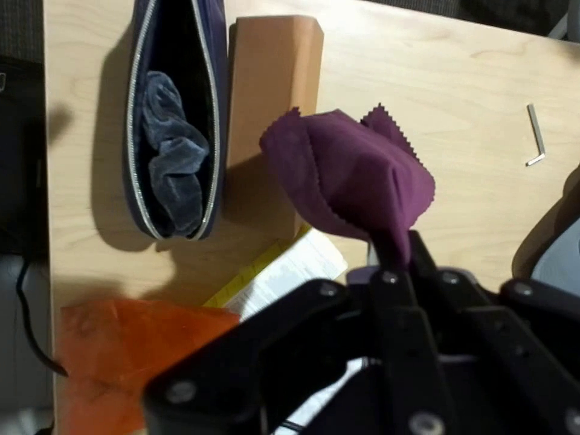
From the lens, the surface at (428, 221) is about 433 mm away.
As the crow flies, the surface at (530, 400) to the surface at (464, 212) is 392 mm.
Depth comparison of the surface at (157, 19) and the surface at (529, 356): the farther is the surface at (157, 19).
